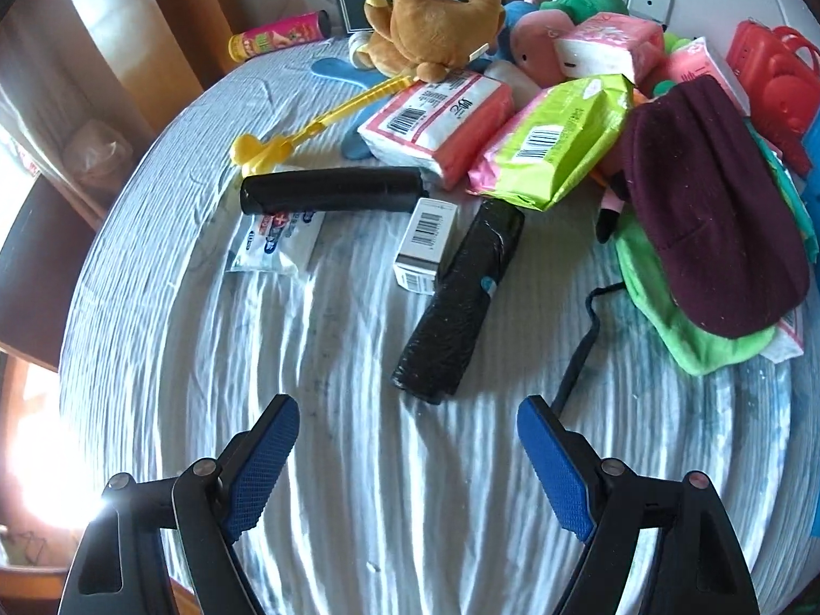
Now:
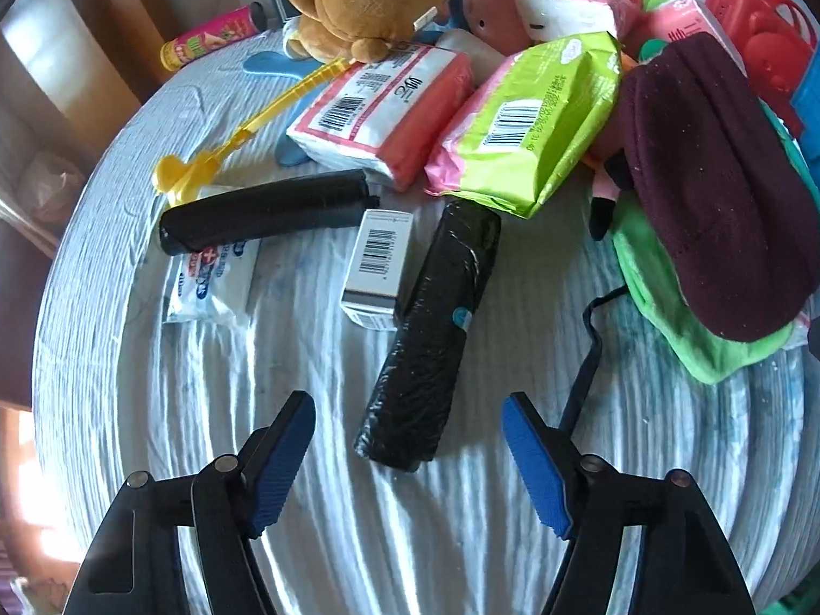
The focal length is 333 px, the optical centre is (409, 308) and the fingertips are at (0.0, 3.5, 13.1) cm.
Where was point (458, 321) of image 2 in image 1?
[485, 286]
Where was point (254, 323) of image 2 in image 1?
[314, 278]
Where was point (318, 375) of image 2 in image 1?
[365, 324]
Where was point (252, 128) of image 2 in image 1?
[326, 122]
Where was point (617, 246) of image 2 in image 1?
[618, 249]
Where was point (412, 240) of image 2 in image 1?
[454, 225]
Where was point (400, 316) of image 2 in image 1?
[440, 279]
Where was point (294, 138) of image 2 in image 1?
[363, 136]
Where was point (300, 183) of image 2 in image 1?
[366, 171]
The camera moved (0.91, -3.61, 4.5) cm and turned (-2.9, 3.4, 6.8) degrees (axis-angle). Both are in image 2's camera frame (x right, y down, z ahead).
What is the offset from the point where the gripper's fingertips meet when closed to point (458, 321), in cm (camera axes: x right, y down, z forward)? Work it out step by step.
Match in image 1: (485, 286)
Lens distortion: small
With the camera's turn undone = (485, 286) rotated by (2.9, -3.4, -6.8) degrees = (461, 262)
Disparity in y = 262 − 321 = -59 px
Pixels from centre = 262 − 308 = -46 px
Depth = (focal length × move down − pixels from centre × move ahead) ÷ disparity = (333 × (-3.61) − (-46) × 4.5) ÷ (-59) = (-1202.13 − (-207)) ÷ (-59) = -995.13 ÷ (-59) = 16.9 cm
Right of the camera = (x − centre x) × depth ÷ focal length = (458 − 409) × 16.9 ÷ 333 = 2.5 cm
Down from the camera = (y − centre y) × depth ÷ focal length = (321 − 308) × 16.9 ÷ 333 = 0.7 cm
From the fingertips = (right, down, depth) − fingertips = (2.5, 0.7, 16.9) − (0.0, 3.5, 13.1) = (2.5, -2.8, 3.8) cm
Between the fingers? no
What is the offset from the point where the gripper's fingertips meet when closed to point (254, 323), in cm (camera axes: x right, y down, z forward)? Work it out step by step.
Match in image 1: (314, 278)
Lens distortion: small
With the camera's turn undone = (314, 278) rotated by (2.9, -3.4, -6.8) degrees = (288, 273)
Disparity in y = 273 − 323 = -50 px
Pixels from centre = 273 − 308 = -35 px
Depth = (focal length × move down − pixels from centre × move ahead) ÷ disparity = (333 × (-3.61) − (-35) × 4.5) ÷ (-50) = (-1202.13 − (-157.5)) ÷ (-50) = -1044.63 ÷ (-50) = 20.9 cm
Right of the camera ≈ -10.6 cm
Down from the camera ≈ 1.0 cm
From the fingertips = (right, down, depth) − fingertips = (-10.6, 1.0, 20.9) − (0.0, 3.5, 13.1) = (-10.6, -2.5, 7.8) cm
Between the fingers? no
